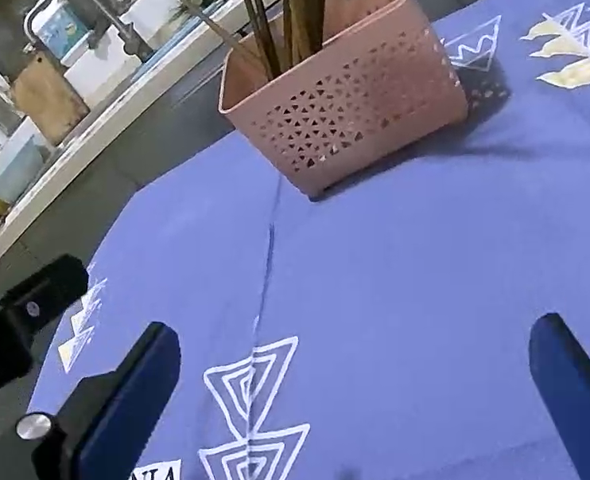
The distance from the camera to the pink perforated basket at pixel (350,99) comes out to 33 cm.
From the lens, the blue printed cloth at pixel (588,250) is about 21 cm away.
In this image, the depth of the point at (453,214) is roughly 28 cm.
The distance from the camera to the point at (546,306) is 21 cm.
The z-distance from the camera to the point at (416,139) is 35 cm.
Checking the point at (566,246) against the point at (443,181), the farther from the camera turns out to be the point at (443,181).
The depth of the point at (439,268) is 27 cm.
